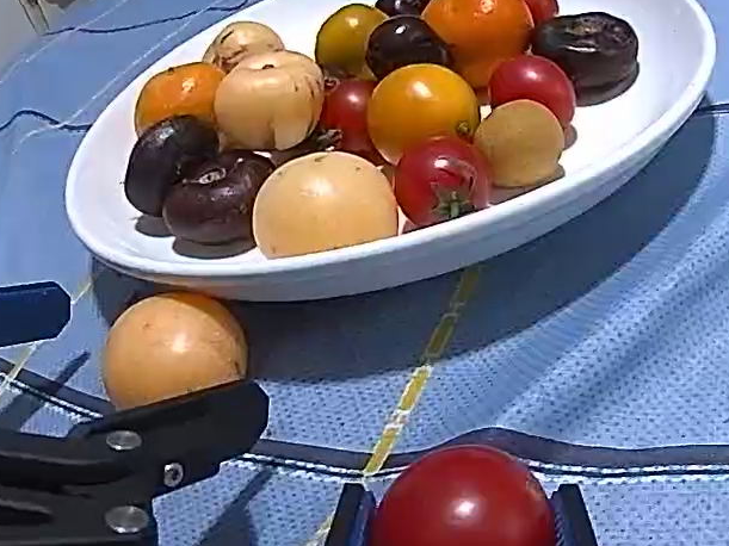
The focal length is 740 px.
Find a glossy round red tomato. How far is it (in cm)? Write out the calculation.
Location: (521, 76)
Endpoints: (492, 75), (575, 98)
Span in the image = √((575 − 492)² + (98 − 75)²) = 86 px
Real span ≈ 2.9 cm
Depth = focal length × real span / span in the image = 740 × 2.9 / 86 = 25.0 cm
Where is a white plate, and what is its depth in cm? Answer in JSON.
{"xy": [641, 1], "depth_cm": 28.6}
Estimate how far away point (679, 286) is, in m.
0.19
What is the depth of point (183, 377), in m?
0.18
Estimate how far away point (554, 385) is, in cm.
17.7
